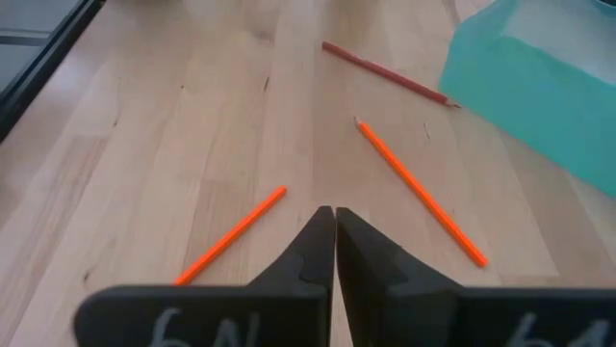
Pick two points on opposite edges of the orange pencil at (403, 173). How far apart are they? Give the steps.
Actual span ≈ 17.0 cm
Edges: (355, 119), (484, 265)
Apparent span = √((484 - 355)² + (265 - 119)²) = 195 px
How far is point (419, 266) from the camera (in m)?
0.067
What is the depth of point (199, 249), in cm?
23.4
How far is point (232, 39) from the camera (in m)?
0.388
